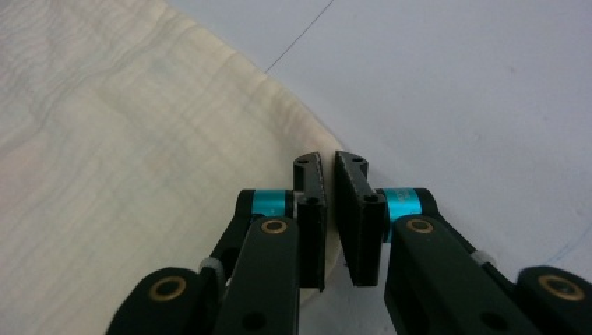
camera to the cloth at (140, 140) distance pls 13.7 centimetres
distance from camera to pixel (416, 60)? 12.9 centimetres
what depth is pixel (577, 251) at 9.3 centimetres
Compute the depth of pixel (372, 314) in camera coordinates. 9.6 centimetres
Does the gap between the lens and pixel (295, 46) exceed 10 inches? no
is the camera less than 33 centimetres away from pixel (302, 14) yes
